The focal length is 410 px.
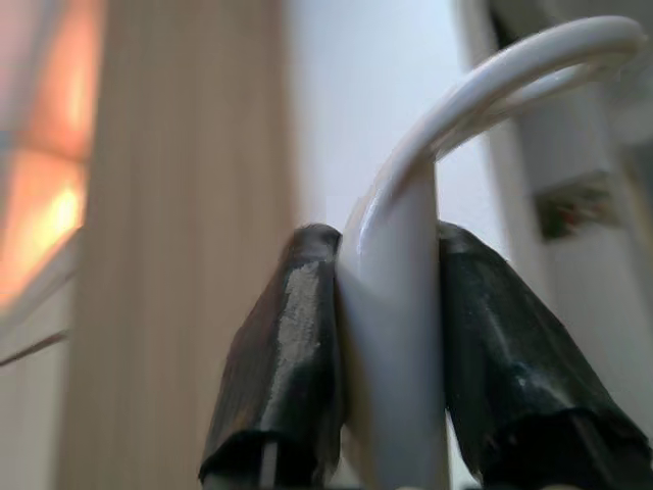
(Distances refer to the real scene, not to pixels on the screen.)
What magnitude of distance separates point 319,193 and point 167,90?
0.365m

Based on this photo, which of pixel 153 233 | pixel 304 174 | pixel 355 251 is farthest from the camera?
pixel 304 174

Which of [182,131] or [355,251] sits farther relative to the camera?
[182,131]

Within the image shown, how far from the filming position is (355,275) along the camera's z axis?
71mm

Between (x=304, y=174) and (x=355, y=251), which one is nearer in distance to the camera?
(x=355, y=251)

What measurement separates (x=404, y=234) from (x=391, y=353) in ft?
0.067

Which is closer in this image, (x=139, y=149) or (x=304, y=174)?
(x=139, y=149)

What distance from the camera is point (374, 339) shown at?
0.231ft

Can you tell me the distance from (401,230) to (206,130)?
843 millimetres

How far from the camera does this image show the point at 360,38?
2.819 ft

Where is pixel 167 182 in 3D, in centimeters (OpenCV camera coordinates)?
(-29.6, -10.4, 76.9)

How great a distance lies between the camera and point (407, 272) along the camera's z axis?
0.229 ft

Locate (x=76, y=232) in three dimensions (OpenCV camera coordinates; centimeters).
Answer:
(-42.5, -1.0, 69.6)

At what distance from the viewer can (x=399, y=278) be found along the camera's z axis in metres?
0.070

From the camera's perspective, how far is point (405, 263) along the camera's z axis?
70mm

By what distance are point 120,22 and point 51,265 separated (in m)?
0.481

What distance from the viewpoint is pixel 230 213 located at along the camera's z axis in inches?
32.28

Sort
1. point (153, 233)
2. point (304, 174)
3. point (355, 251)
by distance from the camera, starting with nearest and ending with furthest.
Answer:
point (355, 251)
point (153, 233)
point (304, 174)

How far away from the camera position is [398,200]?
70 millimetres

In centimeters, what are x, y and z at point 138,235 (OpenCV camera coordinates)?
(-33.3, -0.5, 72.7)

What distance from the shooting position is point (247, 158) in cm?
88.8

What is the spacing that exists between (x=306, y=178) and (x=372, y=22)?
347 mm

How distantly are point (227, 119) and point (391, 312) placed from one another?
883mm
